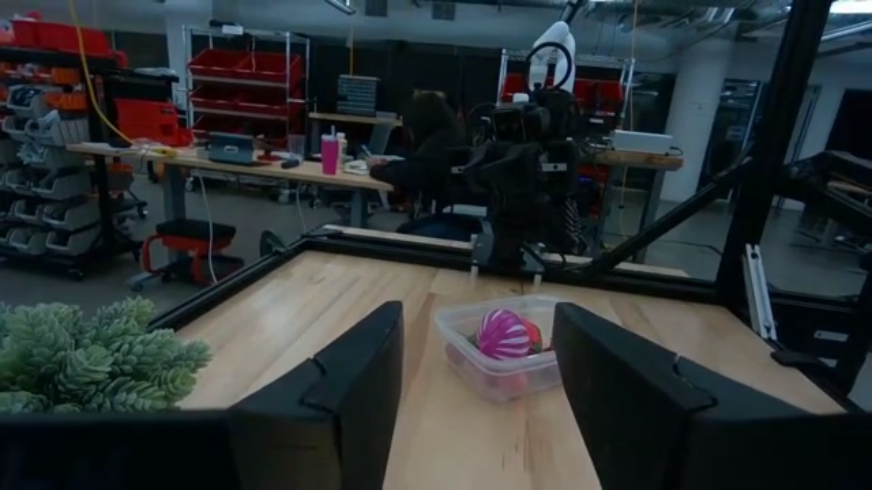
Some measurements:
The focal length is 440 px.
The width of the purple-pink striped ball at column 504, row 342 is 47 millimetres.
